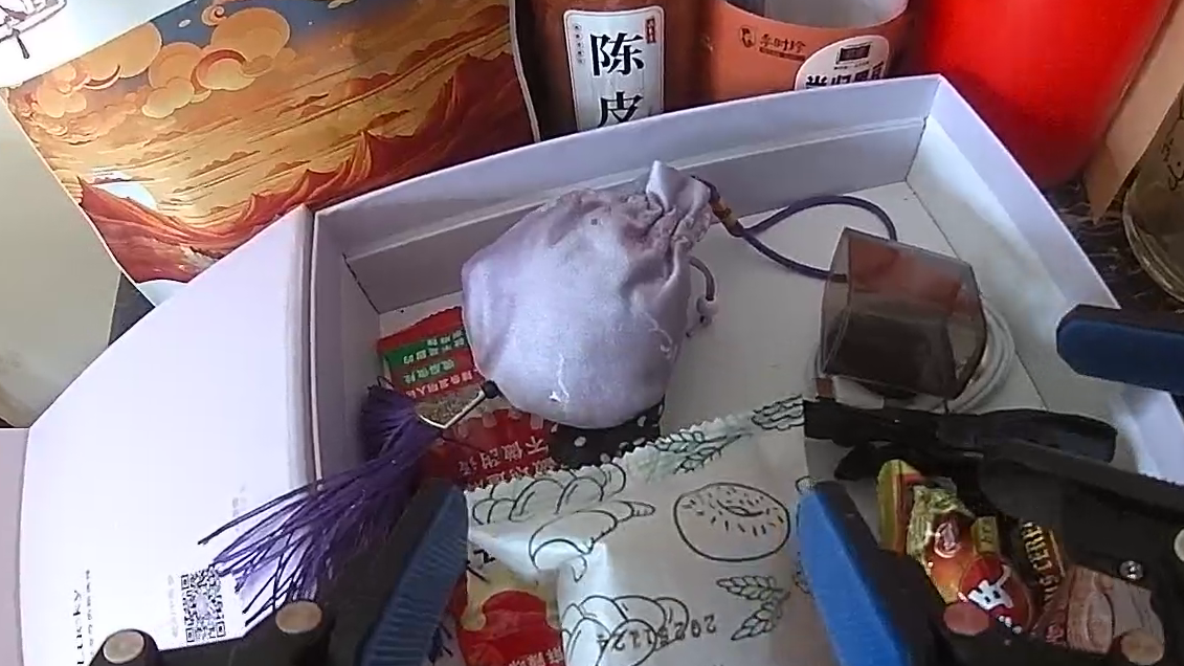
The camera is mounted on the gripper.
Coming at the lilac cloth pouch from the same side as the purple tassel: is that the left or right in the camera image? -> Left
Which direction, as seen by the camera, would carry the lilac cloth pouch toward the purple tassel rather than away from it: left or right? -> Left
With pixel columns counted from the left edge, is the white box seen at (233,392)'s column minus the centre column positive or negative? -> Negative
